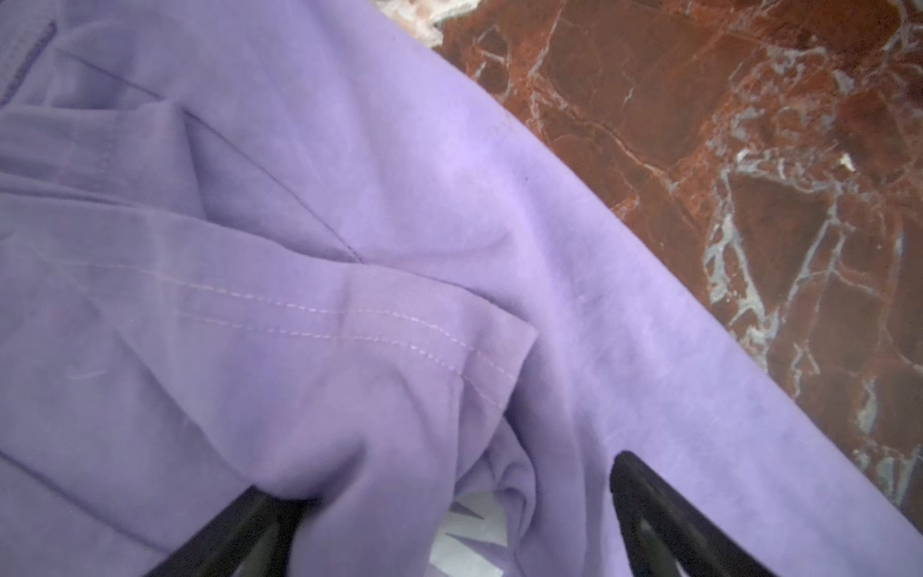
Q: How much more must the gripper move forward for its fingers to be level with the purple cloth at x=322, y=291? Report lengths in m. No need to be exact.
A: 0.02 metres
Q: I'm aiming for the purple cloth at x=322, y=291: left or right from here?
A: left
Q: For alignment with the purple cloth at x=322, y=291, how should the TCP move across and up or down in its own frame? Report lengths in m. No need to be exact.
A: left by 0.04 metres and up by 0.05 metres
